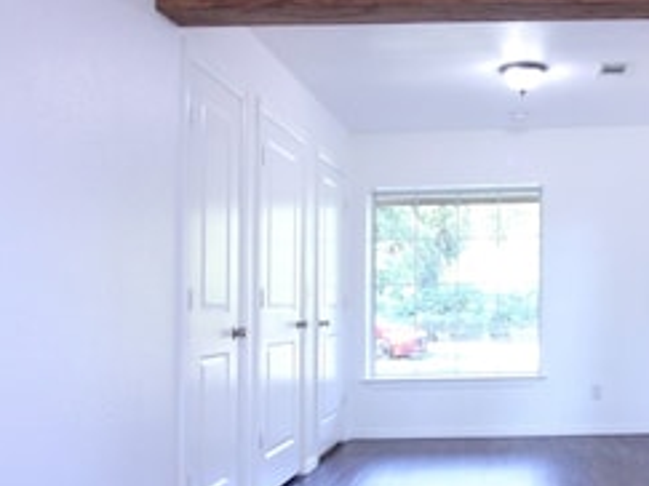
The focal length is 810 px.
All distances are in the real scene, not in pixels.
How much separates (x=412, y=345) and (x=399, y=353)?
0.41 ft

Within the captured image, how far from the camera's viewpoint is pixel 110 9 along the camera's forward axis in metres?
2.87

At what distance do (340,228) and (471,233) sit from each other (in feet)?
3.41

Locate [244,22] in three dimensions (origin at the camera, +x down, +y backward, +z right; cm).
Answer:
(-83, -330, -27)

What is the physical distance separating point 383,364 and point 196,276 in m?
3.25

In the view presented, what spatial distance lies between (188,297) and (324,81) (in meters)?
2.10

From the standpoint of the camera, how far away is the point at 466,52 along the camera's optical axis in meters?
4.25

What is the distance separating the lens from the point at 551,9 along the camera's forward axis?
286 centimetres

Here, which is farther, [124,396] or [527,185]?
[527,185]

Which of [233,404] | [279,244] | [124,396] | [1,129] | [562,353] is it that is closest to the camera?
[1,129]

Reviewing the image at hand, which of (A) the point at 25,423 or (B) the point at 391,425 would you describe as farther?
(B) the point at 391,425

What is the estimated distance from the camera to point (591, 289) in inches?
236

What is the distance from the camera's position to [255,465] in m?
4.14

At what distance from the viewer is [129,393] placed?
2880mm

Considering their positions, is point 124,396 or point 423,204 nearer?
point 124,396

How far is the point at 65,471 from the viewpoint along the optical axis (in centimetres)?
249

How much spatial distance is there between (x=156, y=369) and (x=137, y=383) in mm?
147

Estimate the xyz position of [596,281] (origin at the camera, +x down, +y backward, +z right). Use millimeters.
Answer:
(293, -5985, 2104)

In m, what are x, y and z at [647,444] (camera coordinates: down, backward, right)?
(1.45, -5.39, 2.31)

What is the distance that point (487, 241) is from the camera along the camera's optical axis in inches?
247

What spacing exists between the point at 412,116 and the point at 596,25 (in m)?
2.20

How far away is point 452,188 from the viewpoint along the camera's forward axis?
6.27 meters

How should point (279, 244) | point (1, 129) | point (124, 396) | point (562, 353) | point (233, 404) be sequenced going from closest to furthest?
point (1, 129) < point (124, 396) < point (233, 404) < point (279, 244) < point (562, 353)
